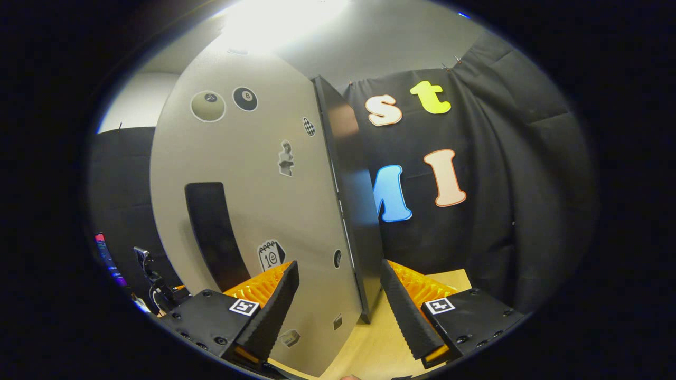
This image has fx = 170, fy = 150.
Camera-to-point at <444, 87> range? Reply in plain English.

The camera sees the point at <444, 87> at a depth of 656 millimetres.

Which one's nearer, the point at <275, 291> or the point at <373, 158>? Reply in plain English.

Of the point at <275, 291> and the point at <373, 158>, nearest the camera position is the point at <275, 291>.

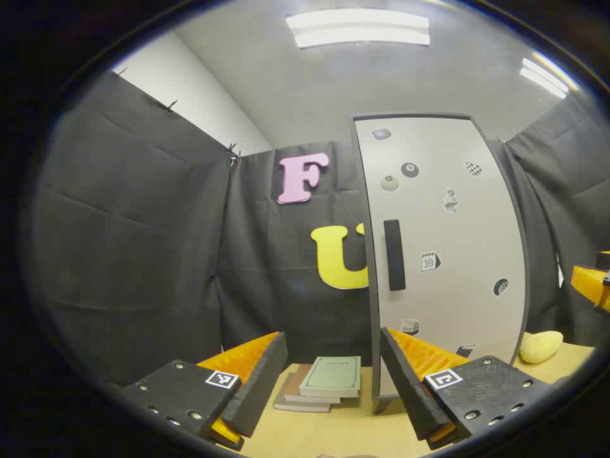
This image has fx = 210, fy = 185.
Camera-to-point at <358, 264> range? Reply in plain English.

The camera sees the point at <358, 264> at a depth of 530 millimetres.

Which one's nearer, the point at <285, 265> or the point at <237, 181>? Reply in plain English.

Of the point at <285, 265> and the point at <237, 181>, nearest the camera position is the point at <285, 265>.

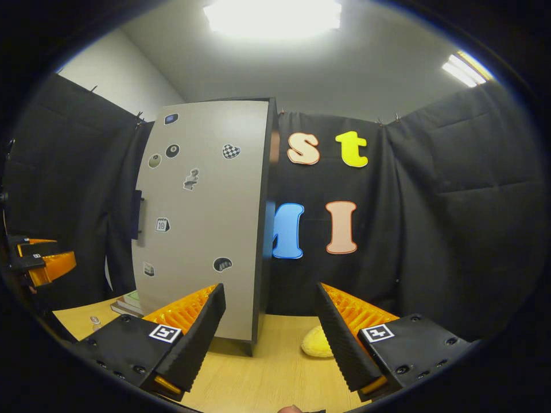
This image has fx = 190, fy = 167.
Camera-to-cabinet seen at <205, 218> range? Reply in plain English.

The camera sees the cabinet seen at <205, 218> at a depth of 429 millimetres.

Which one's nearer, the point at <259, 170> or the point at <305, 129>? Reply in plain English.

Of the point at <259, 170> and the point at <305, 129>, nearest the camera position is the point at <259, 170>.

